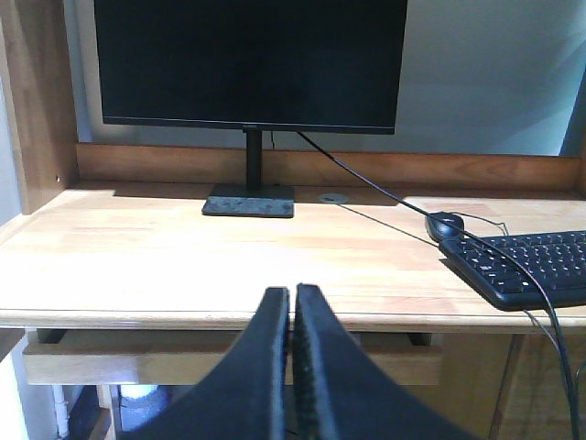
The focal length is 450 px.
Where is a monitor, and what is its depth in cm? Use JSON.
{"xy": [250, 64], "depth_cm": 81.4}
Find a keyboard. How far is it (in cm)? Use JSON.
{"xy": [530, 266], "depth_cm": 65.1}
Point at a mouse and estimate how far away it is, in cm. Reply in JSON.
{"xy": [446, 224], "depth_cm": 78.7}
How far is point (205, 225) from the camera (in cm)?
80.4
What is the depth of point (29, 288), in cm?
58.0
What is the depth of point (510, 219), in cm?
91.7
